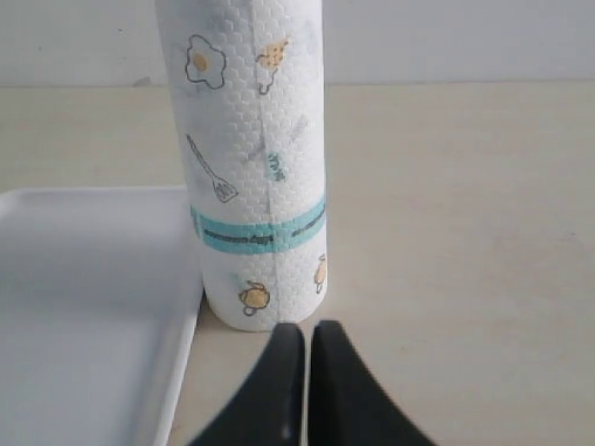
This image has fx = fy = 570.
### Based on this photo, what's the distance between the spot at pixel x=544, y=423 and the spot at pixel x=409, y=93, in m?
0.431 m

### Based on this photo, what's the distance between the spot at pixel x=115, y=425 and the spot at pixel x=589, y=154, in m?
0.449 m

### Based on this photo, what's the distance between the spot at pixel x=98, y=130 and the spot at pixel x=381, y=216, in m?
0.325 m

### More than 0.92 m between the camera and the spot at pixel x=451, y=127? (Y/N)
N

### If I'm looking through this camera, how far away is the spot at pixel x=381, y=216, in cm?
45.5 cm

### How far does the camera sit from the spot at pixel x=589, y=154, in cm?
51.8 cm

